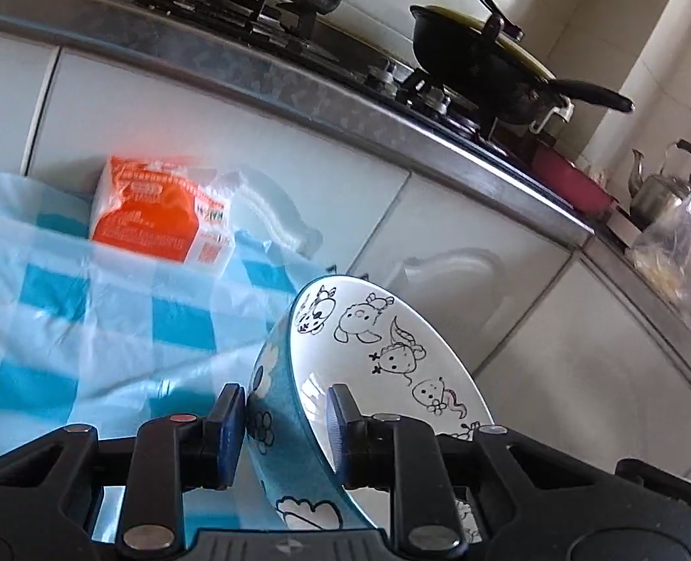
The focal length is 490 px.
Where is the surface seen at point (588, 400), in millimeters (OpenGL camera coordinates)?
(378, -183, -660)

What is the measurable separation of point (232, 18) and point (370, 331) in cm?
39.0

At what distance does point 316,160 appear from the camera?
0.478 meters

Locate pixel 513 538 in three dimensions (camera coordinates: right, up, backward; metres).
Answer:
(0.025, -0.036, -0.058)

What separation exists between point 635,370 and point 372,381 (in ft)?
1.930

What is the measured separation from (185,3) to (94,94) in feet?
0.410

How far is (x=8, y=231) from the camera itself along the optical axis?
30.0 centimetres

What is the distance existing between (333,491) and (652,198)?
946mm

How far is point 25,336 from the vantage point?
250 millimetres

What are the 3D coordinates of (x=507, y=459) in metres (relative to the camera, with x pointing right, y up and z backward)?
(0.031, -0.033, -0.082)

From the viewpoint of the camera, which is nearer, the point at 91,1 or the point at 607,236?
the point at 91,1

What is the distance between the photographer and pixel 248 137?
0.428 m

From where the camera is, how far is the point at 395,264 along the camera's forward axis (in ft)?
2.000

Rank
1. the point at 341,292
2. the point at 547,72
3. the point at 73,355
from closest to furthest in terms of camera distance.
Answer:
the point at 341,292
the point at 73,355
the point at 547,72

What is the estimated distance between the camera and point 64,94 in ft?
1.074

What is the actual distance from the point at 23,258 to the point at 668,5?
1.223 meters

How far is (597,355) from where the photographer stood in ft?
2.176

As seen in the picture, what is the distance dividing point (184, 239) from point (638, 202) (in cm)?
86.9

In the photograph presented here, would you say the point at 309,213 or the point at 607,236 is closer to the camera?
the point at 309,213

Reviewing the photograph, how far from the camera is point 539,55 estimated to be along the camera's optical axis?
39.85 inches

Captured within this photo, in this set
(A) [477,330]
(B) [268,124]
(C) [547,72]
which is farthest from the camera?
(A) [477,330]

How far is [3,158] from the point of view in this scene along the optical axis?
33.4cm

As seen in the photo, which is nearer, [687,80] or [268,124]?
[268,124]
